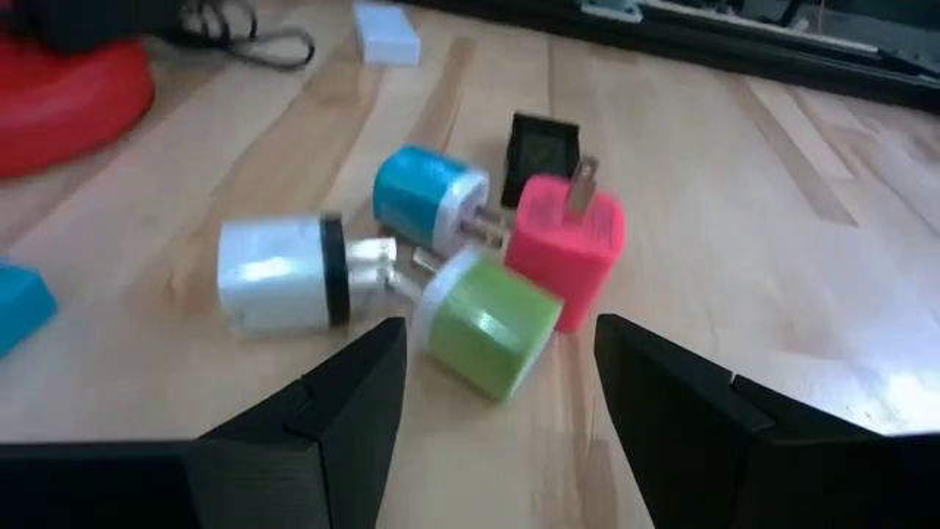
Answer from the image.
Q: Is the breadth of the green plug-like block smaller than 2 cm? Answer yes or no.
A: no
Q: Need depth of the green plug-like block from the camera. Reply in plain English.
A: The camera is separated from the green plug-like block by 13.1 cm.
